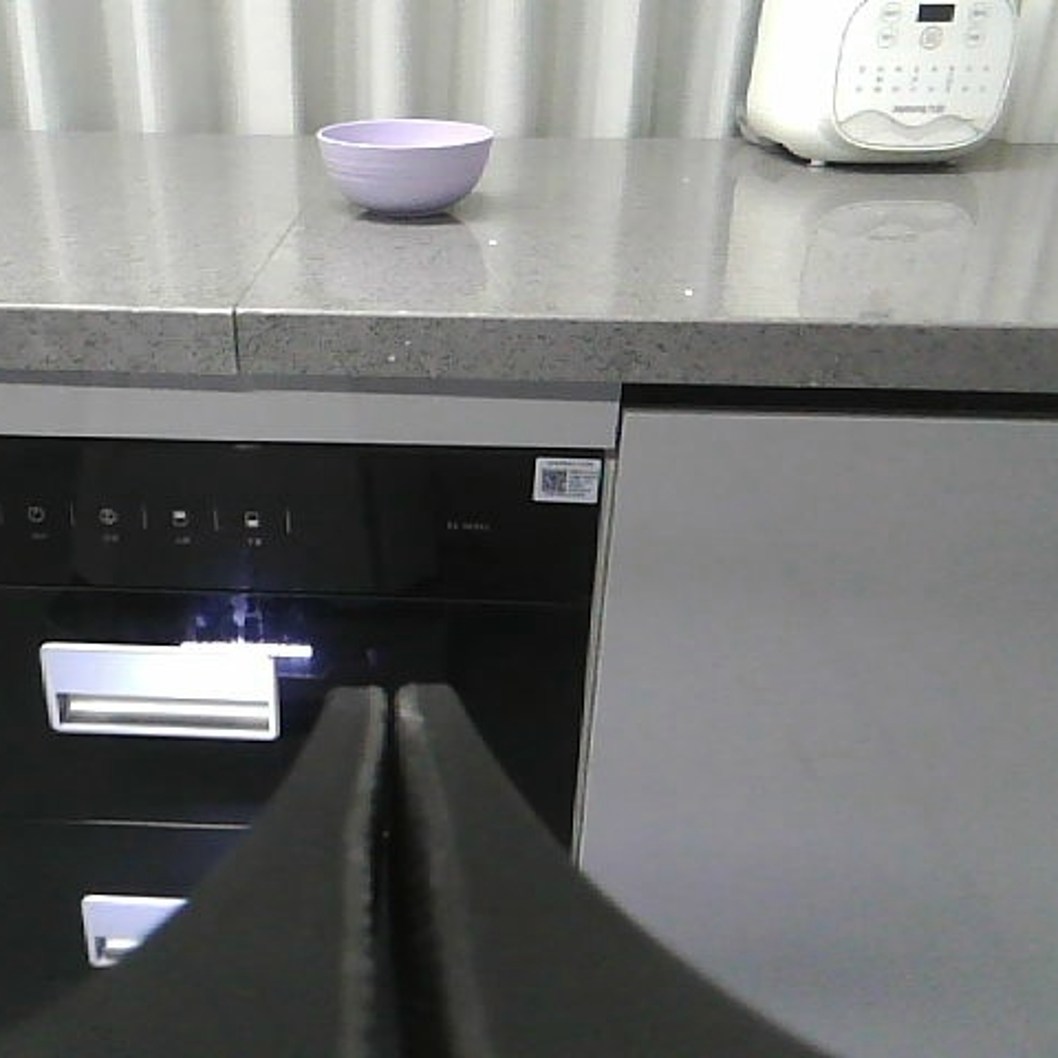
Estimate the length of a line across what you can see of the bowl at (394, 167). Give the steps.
True size ≈ 11.4 cm
Edges: (327, 167), (483, 167)
Apparent size = 483 - 327 = 156 px
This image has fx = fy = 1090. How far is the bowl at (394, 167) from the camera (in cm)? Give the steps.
Distance = focal length · true size / apparent size = 1090 · 11.4 / 156 = 79.7 cm
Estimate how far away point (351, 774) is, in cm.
9.5
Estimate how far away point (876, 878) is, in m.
0.793
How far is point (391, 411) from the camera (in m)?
0.651
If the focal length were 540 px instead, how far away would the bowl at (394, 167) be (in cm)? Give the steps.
Distance = focal length · true size / apparent size = 540 · 11.4 / 156 = 39.5 cm
